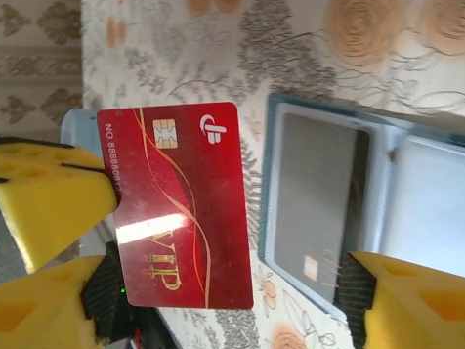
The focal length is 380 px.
Q1. With a tolerance of 2 inches, is the gripper pointed at the red card? Return JSON.
A1. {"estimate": true}

Q2. What's the remaining forward stroke to the red card? (in inches) Return JSON.
A2. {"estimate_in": 1.9}

